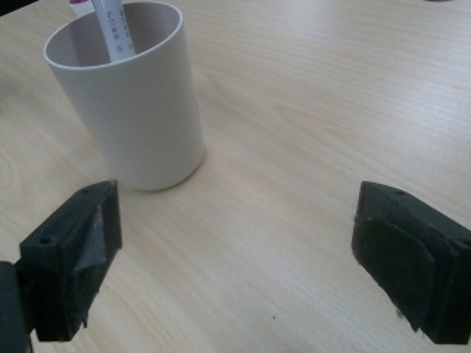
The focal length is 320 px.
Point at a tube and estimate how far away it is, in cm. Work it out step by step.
Position in the image: (112, 30)
Edge pixels: (102, 31), (126, 24)
Span in the image = √((126 - 102)² + (31 - 24)²) = 25 px
True span ≈ 1.3 cm
Depth = focal length × true span / span in the image = 320 × 1.3 / 25 = 16.6 cm
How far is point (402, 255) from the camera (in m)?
0.077
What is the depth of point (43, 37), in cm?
43.7
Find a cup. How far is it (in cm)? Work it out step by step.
Position in the image: (131, 103)
Edge pixels: (84, 122), (188, 60)
Span in the image = √((188 - 84)² + (122 - 60)²) = 121 px
True span ≈ 6.7 cm
Depth = focal length × true span / span in the image = 320 × 6.7 / 121 = 17.7 cm
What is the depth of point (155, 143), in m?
0.186
